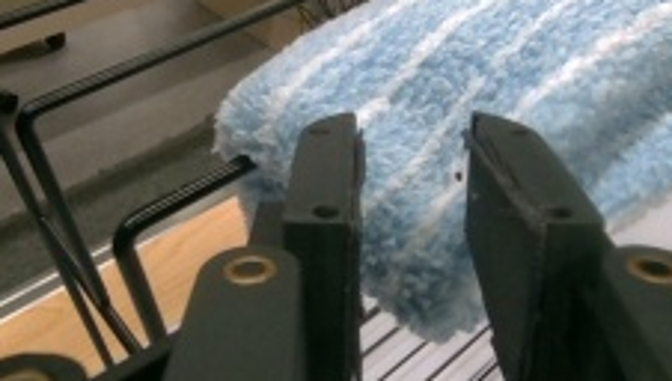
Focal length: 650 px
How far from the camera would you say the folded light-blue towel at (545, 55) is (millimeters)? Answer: About 127 mm from the camera.
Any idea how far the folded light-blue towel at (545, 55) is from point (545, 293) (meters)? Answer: It's about 0.068 m.
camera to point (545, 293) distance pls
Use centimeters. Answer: It's about 7.5 cm away.
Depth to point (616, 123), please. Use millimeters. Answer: Close to 128 mm.
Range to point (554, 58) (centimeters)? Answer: It's about 12.7 cm away.
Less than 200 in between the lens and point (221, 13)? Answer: Yep
